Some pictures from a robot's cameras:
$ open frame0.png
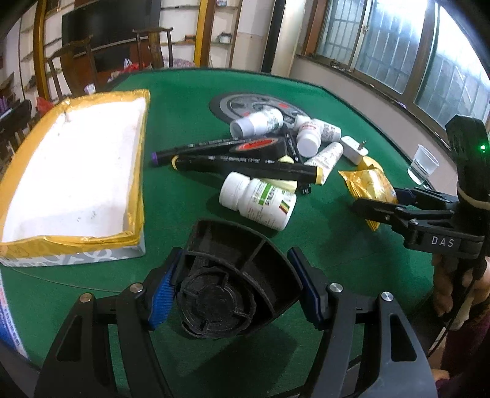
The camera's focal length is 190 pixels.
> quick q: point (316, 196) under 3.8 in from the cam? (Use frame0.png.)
nope
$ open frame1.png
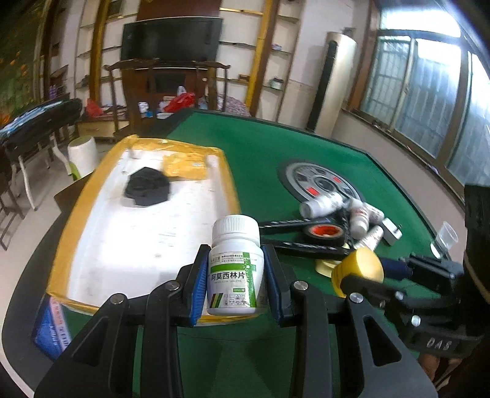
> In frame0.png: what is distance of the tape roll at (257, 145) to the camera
7.2 in
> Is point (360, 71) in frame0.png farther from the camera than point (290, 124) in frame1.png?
nope
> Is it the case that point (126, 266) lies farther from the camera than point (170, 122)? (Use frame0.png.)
nope
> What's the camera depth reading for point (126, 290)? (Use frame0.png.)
2.6 in
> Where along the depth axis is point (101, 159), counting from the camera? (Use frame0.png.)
7.2 in
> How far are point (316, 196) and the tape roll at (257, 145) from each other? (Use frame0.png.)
3.3 in
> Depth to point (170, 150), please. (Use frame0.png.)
7.5 in
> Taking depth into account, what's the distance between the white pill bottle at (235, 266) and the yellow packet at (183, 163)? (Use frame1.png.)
9.4 in
